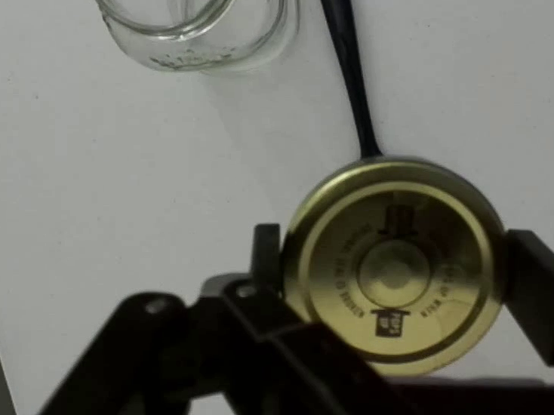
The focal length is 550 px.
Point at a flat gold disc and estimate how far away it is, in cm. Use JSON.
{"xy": [392, 222], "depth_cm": 15.4}
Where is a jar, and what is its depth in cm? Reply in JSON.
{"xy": [252, 17], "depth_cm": 23.4}
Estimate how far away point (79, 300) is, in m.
0.425
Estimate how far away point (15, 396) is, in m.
0.447
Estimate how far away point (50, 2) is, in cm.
38.4
